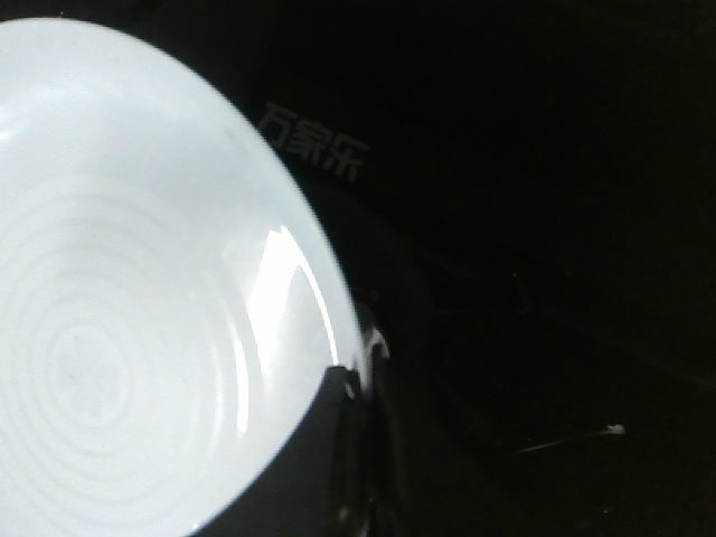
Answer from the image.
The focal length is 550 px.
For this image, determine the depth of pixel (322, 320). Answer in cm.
12.5
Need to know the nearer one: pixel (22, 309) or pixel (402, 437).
pixel (402, 437)
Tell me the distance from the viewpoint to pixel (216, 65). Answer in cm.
21.4
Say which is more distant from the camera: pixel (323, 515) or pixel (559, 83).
pixel (559, 83)
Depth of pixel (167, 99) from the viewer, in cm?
12.7
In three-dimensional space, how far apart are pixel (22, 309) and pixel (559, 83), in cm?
17.9
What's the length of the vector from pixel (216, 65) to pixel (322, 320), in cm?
13.4
